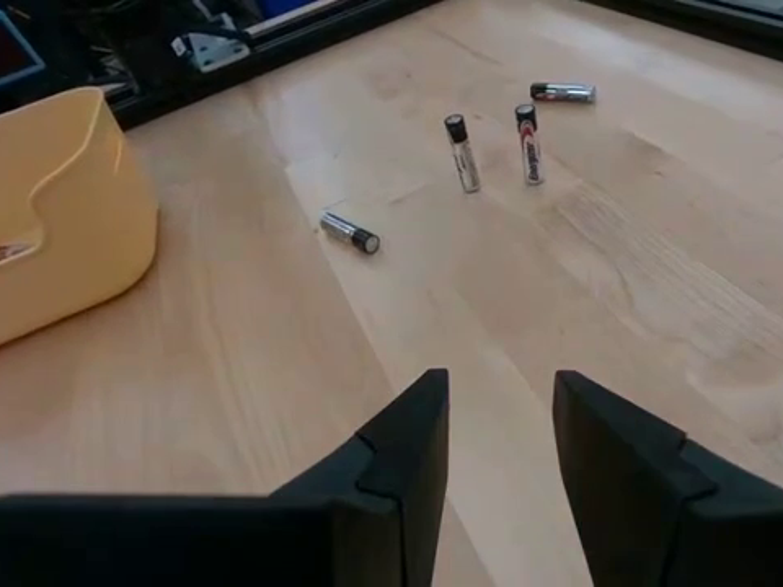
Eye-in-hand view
Relative to the jaws, the side-to-side position of the battery at <526, 111> is 2.4cm to the right.
The forward distance from the fingertips along the tool axis to the yellow tray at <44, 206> is 15.4cm.
For alignment with the yellow tray, the direction of travel is left.
Seen from the hand camera, aiming at the battery at <526, 111> calls for a shift up.
